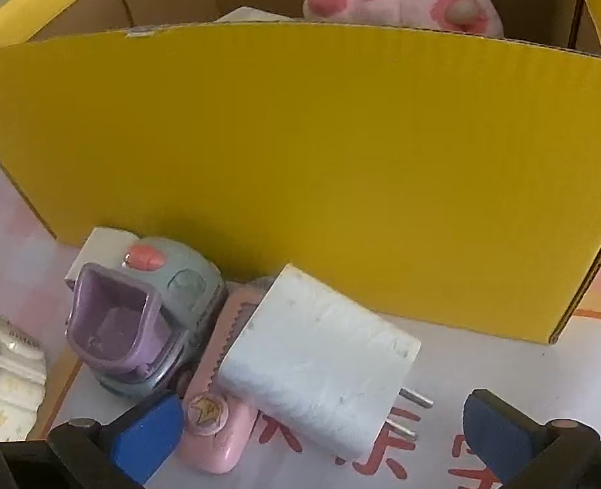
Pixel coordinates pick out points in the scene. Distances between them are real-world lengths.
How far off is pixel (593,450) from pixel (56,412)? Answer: 19.1 cm
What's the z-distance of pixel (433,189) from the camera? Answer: 12.4 cm
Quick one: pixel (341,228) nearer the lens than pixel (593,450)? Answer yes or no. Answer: no
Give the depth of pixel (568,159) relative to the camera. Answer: 10.1 cm
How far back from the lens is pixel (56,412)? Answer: 18.0 cm
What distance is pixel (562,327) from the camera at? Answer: 15.3 cm
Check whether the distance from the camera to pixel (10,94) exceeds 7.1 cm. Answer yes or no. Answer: yes
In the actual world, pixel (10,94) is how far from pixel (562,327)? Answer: 21.1 cm
